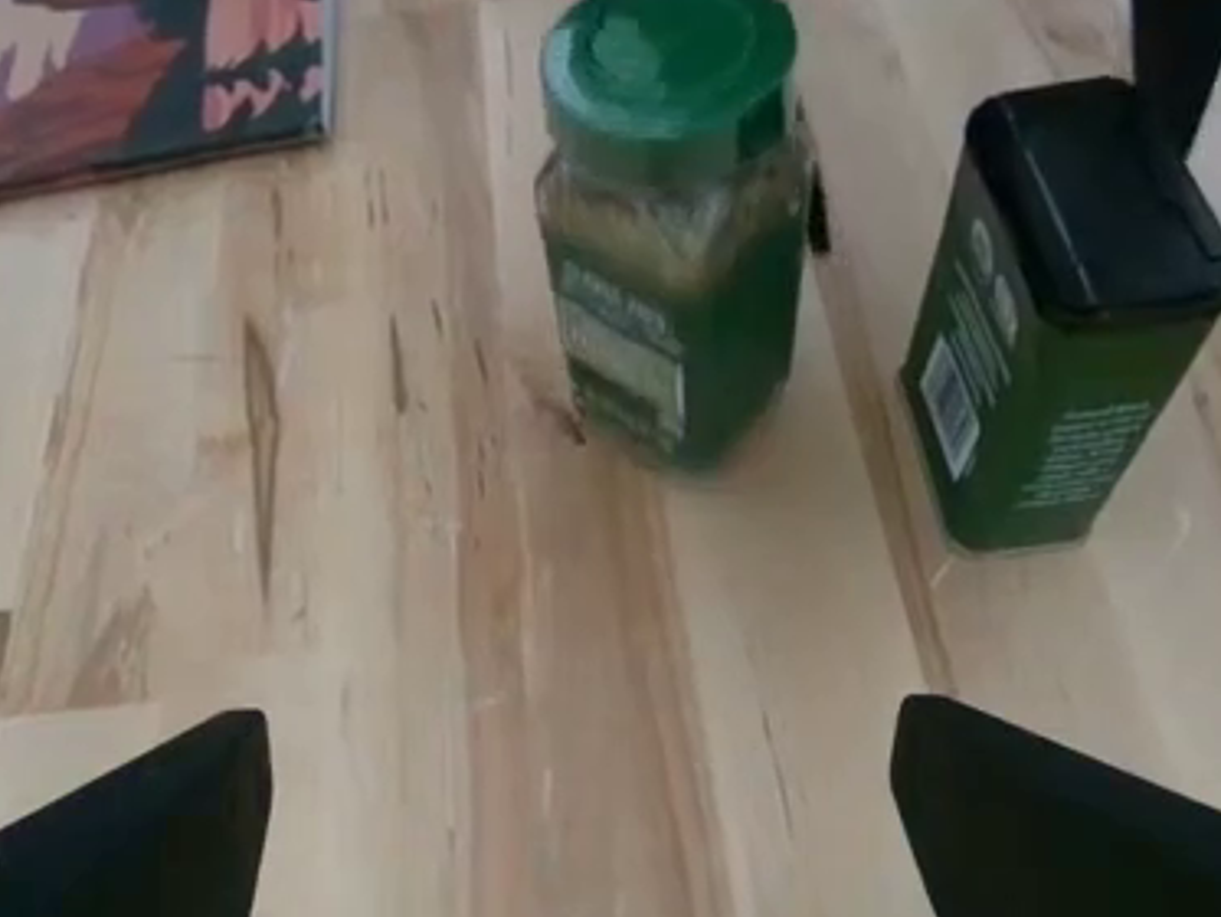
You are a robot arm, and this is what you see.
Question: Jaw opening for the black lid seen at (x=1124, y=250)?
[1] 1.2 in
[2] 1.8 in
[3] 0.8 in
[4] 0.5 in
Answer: 1

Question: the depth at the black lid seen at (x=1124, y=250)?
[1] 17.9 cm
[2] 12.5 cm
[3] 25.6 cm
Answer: 1

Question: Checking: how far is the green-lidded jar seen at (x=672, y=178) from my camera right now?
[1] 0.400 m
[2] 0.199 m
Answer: 2

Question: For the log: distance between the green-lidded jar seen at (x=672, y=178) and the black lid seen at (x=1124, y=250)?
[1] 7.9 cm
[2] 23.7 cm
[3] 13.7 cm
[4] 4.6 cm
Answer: 1

